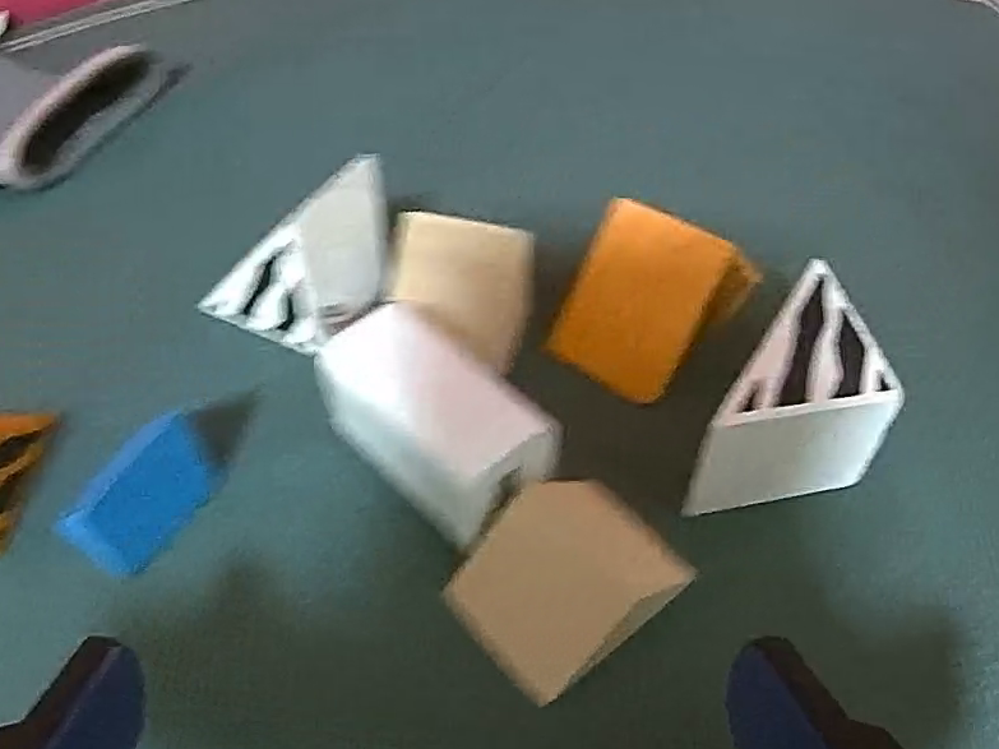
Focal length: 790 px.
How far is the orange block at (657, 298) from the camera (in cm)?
17.7
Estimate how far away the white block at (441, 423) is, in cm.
14.9
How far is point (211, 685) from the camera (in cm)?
13.8
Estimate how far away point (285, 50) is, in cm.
30.9
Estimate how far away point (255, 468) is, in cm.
16.9
